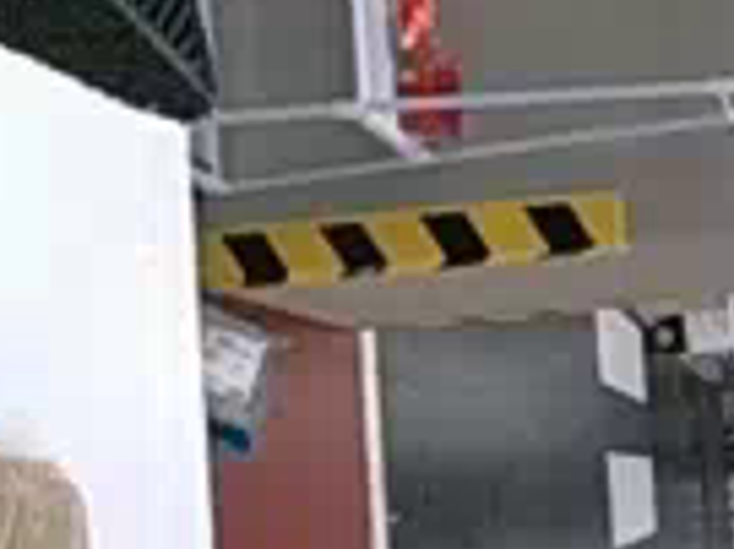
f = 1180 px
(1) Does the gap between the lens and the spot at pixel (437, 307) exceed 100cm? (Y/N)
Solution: Y
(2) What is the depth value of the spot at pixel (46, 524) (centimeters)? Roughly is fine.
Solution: 43
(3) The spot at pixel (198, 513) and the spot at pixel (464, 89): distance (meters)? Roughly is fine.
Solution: 1.71
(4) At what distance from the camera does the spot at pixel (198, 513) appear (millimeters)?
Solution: 545
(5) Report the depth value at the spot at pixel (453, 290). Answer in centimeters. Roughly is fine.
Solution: 250
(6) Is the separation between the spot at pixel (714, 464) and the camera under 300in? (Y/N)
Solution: N
